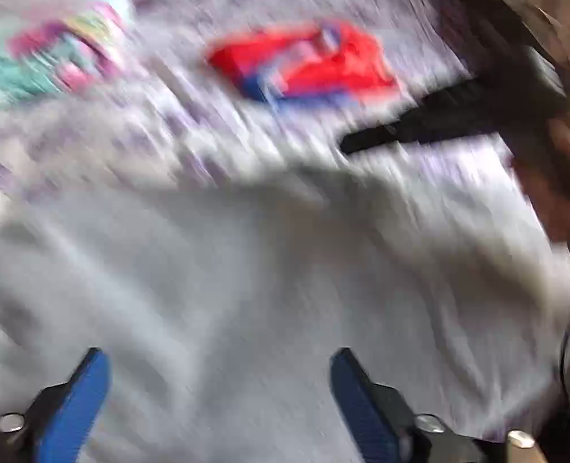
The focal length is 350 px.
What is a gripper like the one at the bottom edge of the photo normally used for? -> It is used for grasping and moving objects.
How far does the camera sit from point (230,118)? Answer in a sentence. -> The depth of point (230,118) is 36.8 centimetres.
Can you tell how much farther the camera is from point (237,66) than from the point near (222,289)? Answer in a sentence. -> Relative to the point near (222,289), point (237,66) is further back by 23.0 centimetres.
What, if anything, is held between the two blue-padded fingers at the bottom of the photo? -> Nothing appears gripped; they are open over grey fabric.
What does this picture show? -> A blurry view from a gripper shows a large grey cloth spread over a white and purple patterned surface, with colourful fabric-like items behind it and a dark device at the upper right.
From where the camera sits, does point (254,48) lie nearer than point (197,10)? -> yes
